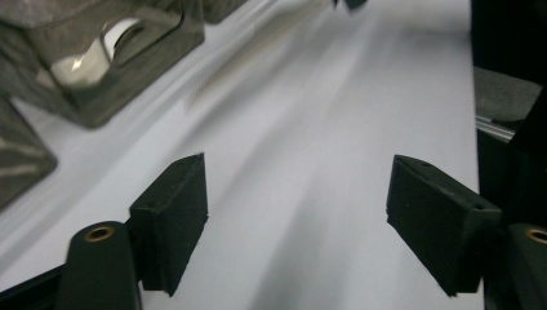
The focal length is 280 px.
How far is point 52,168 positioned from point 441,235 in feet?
0.703

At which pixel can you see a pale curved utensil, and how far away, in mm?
(96, 54), 179 mm

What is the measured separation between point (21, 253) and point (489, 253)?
0.205 metres

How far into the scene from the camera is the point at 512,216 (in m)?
0.248

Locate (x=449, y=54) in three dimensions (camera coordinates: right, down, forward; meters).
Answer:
(0.192, -0.109, 0.303)

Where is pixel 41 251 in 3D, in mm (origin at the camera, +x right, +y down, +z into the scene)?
(-125, 52, 149)

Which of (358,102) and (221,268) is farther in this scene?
(358,102)

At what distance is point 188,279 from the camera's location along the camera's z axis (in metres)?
0.146

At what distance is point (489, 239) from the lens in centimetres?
6.6

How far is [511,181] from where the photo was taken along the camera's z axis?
271 millimetres

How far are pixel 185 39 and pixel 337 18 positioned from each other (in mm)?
187

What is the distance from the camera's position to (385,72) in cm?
27.4

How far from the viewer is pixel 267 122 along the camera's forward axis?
0.221m

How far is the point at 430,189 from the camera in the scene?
0.250 ft

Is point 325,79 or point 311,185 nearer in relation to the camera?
point 311,185

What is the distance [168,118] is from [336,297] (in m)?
0.169

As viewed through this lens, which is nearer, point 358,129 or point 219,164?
point 219,164

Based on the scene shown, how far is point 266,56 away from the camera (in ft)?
0.908
